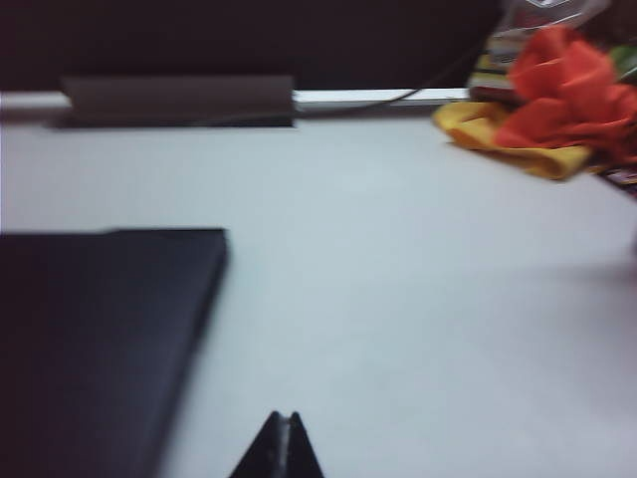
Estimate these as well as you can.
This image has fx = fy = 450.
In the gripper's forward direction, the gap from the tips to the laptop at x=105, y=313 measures 0.165 meters.
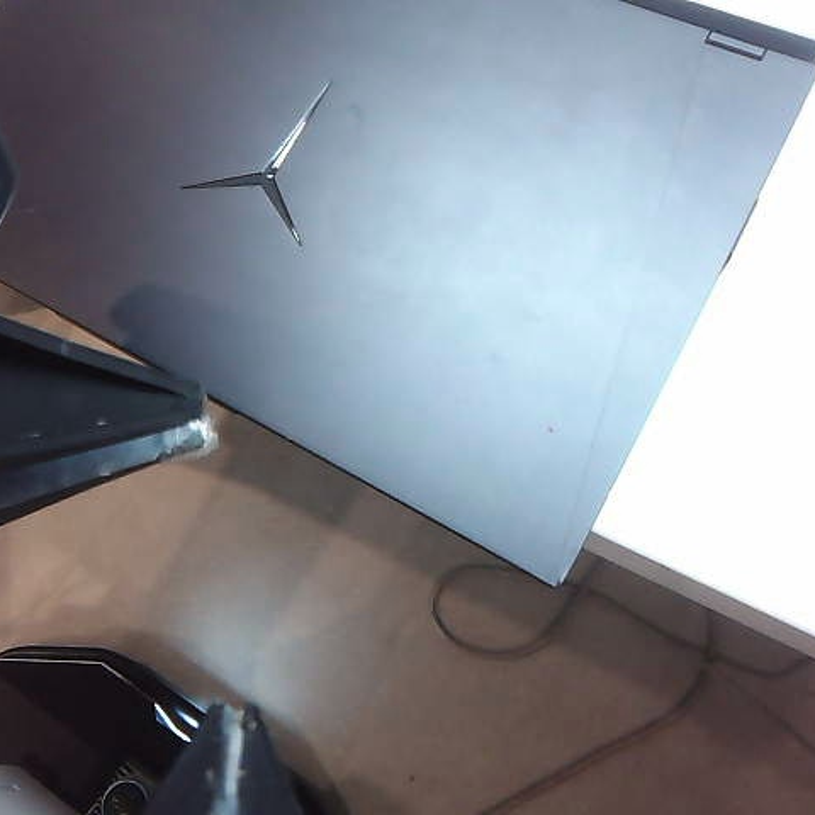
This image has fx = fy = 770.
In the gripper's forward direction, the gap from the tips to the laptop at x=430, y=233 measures 0.246 meters.
